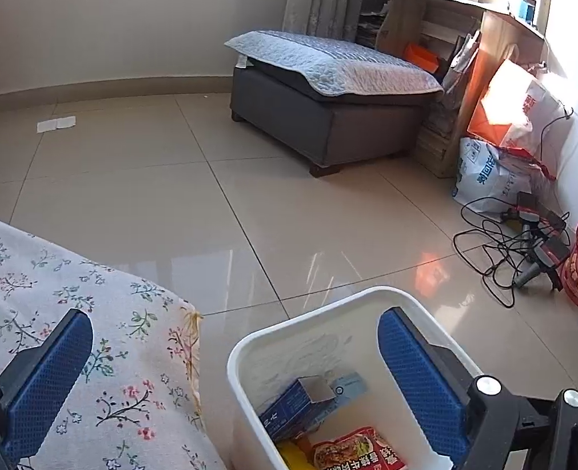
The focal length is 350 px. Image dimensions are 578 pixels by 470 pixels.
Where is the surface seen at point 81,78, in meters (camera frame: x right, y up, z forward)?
(-0.977, 0.752, 1.357)

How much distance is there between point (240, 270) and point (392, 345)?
0.658m

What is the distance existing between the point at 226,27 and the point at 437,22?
3.520ft

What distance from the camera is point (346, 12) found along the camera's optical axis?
57.51 inches

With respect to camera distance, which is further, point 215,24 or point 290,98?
point 215,24

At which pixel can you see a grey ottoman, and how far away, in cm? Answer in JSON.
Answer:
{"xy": [342, 130], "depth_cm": 104.2}

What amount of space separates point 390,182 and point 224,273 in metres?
0.728

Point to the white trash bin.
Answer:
[328,418]

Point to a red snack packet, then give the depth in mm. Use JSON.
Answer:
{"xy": [357, 459], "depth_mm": 384}

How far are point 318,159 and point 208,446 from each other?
950mm

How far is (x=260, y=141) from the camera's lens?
4.179ft

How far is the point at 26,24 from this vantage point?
1053 mm

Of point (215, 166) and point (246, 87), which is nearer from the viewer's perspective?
point (215, 166)

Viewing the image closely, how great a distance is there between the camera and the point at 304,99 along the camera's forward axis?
104.0 centimetres

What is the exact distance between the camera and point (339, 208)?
1.004 meters

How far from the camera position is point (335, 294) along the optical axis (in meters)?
0.742

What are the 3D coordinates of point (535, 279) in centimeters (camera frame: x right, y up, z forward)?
(78.2, -14.7, 90.6)

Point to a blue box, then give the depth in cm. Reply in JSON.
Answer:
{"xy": [295, 405], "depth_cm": 38.8}

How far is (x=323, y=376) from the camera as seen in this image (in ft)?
1.383

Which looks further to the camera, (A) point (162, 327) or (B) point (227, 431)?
(B) point (227, 431)

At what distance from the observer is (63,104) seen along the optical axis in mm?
1327
